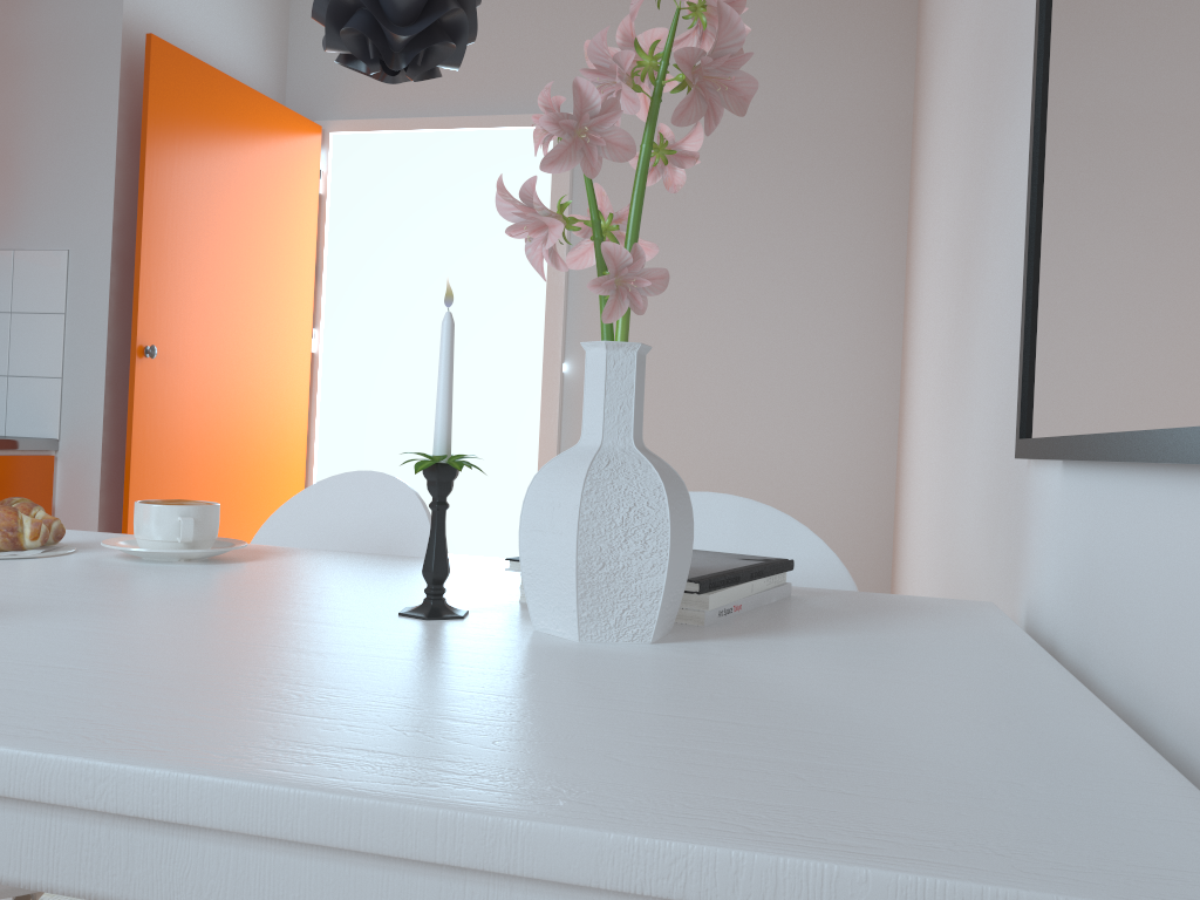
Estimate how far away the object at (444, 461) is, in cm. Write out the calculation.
Edge pixels: (451, 296), (434, 620)
Physical size ≈ 28.5 cm
Size in pixels = √((451 - 434)² + (620 - 296)²) = 324 px
Focal length ≈ 1040 px
Depth = focal length · physical size / size in pixels = 1040 · 28.5 / 324 = 91.5 cm
